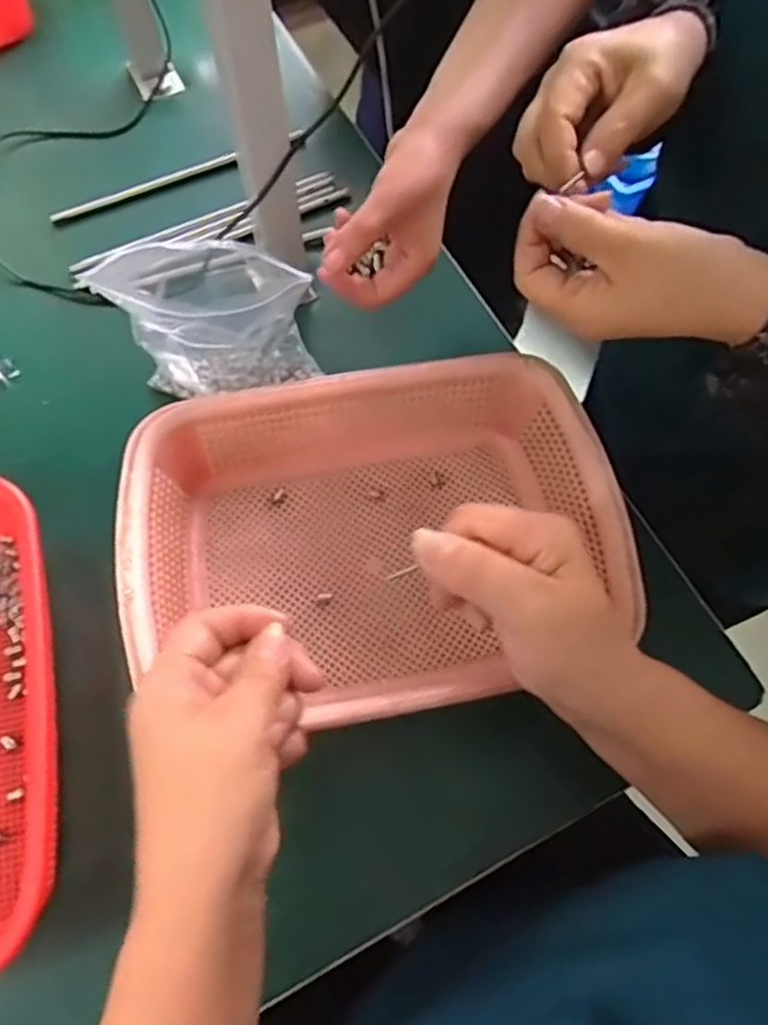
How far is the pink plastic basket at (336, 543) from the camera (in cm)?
46.4
